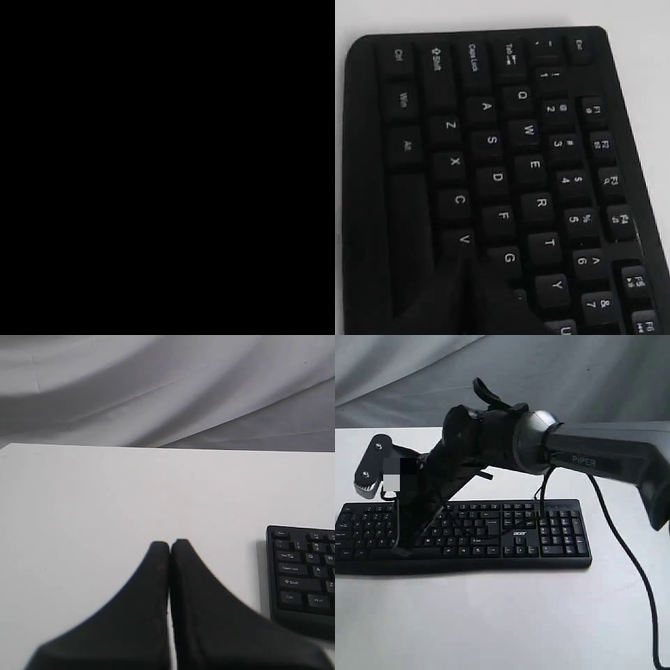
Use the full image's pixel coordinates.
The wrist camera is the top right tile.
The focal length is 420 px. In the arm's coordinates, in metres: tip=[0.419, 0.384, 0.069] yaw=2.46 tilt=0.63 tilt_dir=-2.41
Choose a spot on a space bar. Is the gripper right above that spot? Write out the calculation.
Space bar: at (407, 233)
Going straight down, the gripper lands at: (441, 306)
Error right in the picture ≈ -0.017 m
Error up in the picture ≈ 0.031 m
Picture right, in the arm's axes = (cos(yaw), sin(yaw)) = (cos(2.46), sin(2.46)) = (-0.777, 0.630)
Picture up, in the arm's axes = (-sin(yaw), cos(yaw)) = (-0.630, -0.777)
Move = error right × picture right + error up × picture up = -0.017 × (-0.777, 0.630) + 0.031 × (-0.630, -0.777) = (-0.006, -0.035) m
Target = tip + move = (0.419, 0.384) + (-0.006, -0.035) = (0.413, 0.349) m
Length of the move = √((-0.006)² + (-0.035)²) = 0.036 m
Lined up (within 0.02 m)? 0.036 ≥ 0.02, so no
